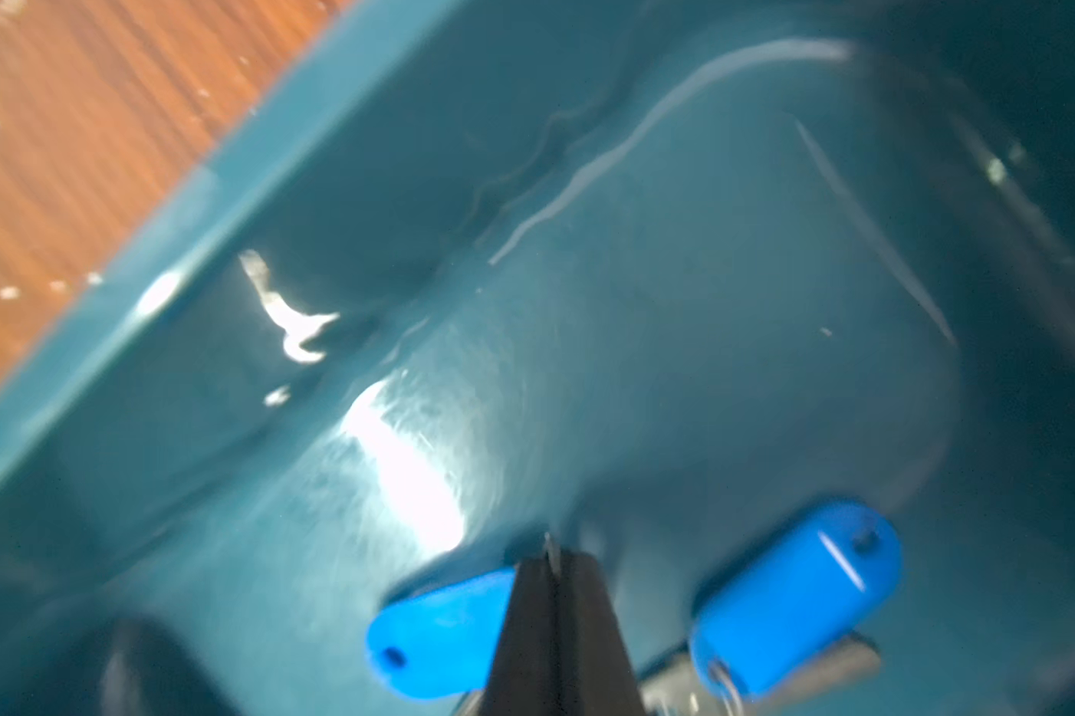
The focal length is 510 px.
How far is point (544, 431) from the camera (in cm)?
10.9
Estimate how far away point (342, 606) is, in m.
0.113
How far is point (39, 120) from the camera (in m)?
0.111
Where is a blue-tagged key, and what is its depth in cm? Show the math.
Location: (826, 575)
Opposite edges: (704, 680), (886, 521)
Span in the image = sqrt((886 - 704)^2 + (680 - 521)^2) = 242 px
Physical span: about 5.0 cm
Distance from the camera = focal length * physical span / span in the image = 510 * 5.0 / 242 = 10.5 cm
